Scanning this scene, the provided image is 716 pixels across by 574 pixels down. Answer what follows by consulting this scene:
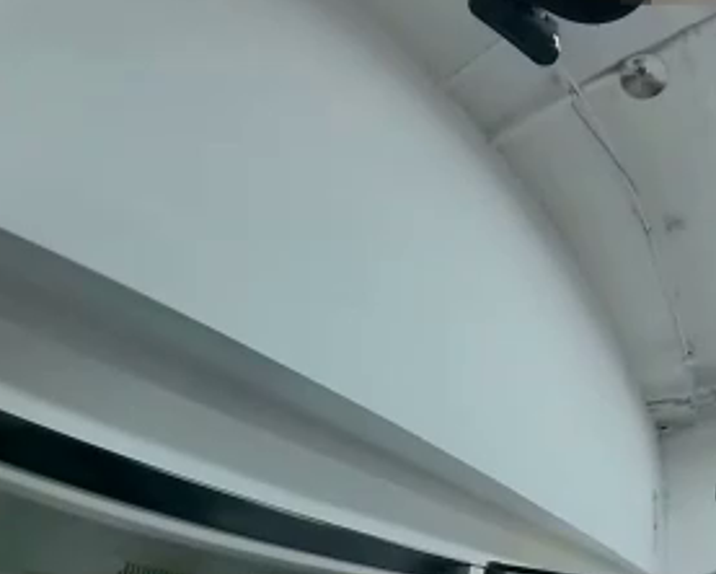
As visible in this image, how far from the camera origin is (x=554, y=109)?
1.83 metres

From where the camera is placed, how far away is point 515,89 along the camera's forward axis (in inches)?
71.91

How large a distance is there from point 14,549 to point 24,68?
2.241 feet

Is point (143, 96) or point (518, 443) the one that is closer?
point (143, 96)

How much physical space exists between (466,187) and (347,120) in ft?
1.93

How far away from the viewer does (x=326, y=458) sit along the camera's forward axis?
763mm

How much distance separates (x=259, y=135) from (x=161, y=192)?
0.29 m

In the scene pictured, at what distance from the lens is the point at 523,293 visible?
151.3 centimetres

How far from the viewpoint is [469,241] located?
130.0cm

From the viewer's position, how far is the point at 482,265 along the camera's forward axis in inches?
51.39

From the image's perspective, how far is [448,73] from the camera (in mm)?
1820

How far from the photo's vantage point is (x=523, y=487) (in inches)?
41.41

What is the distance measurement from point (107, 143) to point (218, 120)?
238mm

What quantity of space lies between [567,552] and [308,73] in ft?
7.10

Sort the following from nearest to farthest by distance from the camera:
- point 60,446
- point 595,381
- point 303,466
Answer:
1. point 60,446
2. point 303,466
3. point 595,381

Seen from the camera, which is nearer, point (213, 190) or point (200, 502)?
point (200, 502)

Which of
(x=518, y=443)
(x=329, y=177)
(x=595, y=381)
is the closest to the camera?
(x=329, y=177)

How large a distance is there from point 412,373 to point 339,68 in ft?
3.04

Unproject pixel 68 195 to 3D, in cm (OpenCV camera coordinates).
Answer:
(-37.2, -14.8, 44.5)

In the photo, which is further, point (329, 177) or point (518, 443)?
point (518, 443)

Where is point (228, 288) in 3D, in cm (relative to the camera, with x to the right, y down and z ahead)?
(-19.0, -0.3, 57.0)

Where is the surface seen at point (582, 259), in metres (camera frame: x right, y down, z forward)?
(1.443, -0.226, 2.553)

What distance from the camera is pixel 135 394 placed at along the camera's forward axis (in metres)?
0.53
